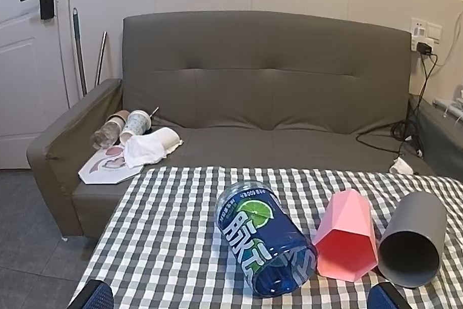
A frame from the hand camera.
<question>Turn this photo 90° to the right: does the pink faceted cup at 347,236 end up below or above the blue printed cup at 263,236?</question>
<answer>below</answer>
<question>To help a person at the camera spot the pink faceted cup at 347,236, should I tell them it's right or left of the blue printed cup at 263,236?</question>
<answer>right</answer>
